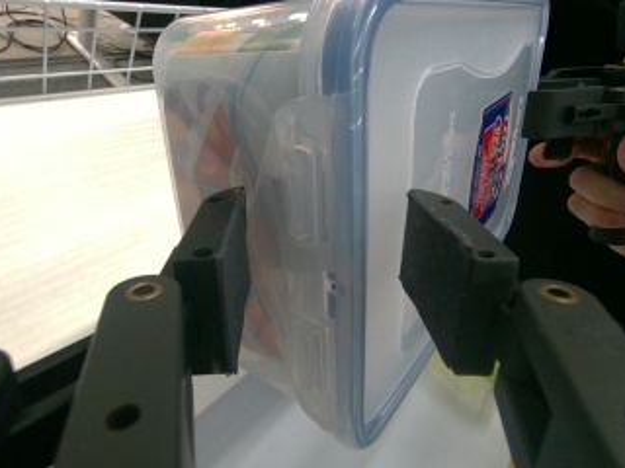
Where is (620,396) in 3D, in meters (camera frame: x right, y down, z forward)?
(0.038, 0.020, 0.054)

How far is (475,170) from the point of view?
0.203m

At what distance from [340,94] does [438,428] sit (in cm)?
43.6

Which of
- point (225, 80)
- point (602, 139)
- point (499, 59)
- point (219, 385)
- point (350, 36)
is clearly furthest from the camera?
point (219, 385)

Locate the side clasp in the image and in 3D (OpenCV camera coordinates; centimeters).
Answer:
(305,184), at (-0.2, -1.2, 10.5)

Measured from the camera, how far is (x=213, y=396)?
0.349 m

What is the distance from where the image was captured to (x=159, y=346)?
0.062 m

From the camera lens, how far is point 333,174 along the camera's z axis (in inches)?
3.89

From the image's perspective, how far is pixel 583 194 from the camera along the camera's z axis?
27.8 cm

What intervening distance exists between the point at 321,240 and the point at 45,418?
0.224ft

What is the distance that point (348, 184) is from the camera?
97 millimetres

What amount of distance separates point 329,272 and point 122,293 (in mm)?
53

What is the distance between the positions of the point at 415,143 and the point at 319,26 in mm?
63

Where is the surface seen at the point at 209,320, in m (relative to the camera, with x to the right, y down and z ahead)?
(-0.020, 0.017, 0.083)

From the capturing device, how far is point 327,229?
0.106 metres

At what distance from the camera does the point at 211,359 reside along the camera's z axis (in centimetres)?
8.6

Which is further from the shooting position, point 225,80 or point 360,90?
point 225,80

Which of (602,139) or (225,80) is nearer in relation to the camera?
(225,80)
